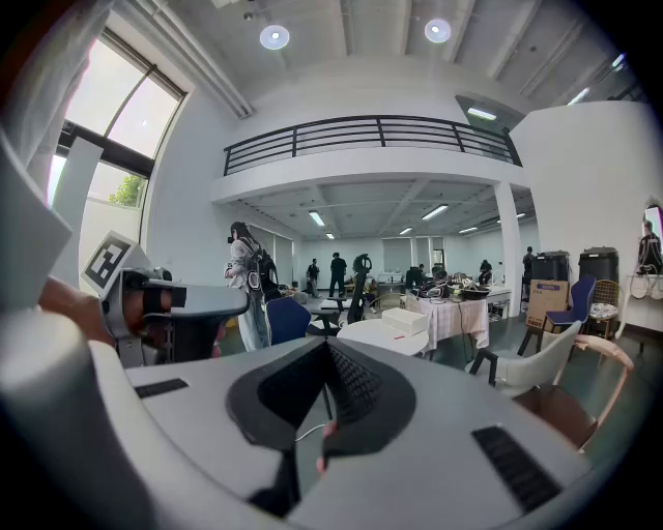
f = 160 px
The image puts the spot at (401,180) at a depth of 2.66 meters.
Of the spot at (288,151) and the spot at (399,159), the camera is closer to the spot at (399,159).
The z-distance from the camera to the spot at (296,156) is 2.21 meters.
Of the spot at (328,121) and the spot at (255,229), the one sitting further away is the spot at (255,229).
